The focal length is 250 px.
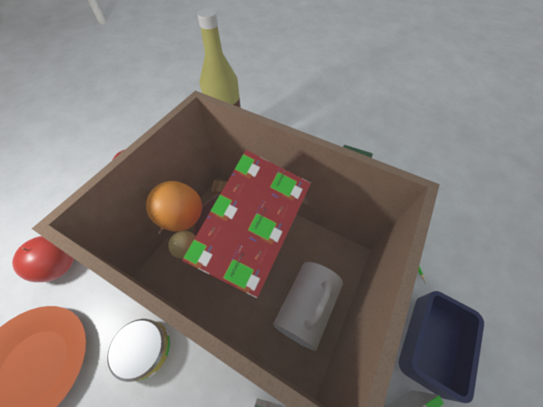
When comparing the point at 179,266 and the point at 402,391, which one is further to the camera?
the point at 179,266

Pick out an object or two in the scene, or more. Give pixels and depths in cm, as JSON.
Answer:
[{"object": "box", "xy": [248, 224], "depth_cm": 32.8}, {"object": "ball", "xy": [180, 243], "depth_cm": 37.2}, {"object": "can", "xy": [138, 350], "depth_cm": 38.8}, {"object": "tray", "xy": [443, 346], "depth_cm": 42.3}]

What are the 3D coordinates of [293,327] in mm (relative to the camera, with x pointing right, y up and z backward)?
(32, -180, -369)

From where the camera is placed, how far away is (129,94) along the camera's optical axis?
0.775m

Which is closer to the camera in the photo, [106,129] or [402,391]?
[402,391]

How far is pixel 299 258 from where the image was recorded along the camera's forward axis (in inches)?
19.72

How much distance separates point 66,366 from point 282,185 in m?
0.442

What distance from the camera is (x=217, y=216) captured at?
0.325 meters

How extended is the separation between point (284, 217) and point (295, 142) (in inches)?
4.88

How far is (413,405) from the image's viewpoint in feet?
1.104

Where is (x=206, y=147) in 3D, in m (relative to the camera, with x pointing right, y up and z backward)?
(-0.130, 0.113, -0.511)

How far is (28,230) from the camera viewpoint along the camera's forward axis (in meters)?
0.531

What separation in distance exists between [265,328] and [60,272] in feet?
1.240

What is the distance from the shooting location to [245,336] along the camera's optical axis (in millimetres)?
427

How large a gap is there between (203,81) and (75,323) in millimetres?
478

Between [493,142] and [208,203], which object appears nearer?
[208,203]

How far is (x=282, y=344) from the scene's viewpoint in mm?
422

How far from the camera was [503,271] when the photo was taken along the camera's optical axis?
19.47 inches
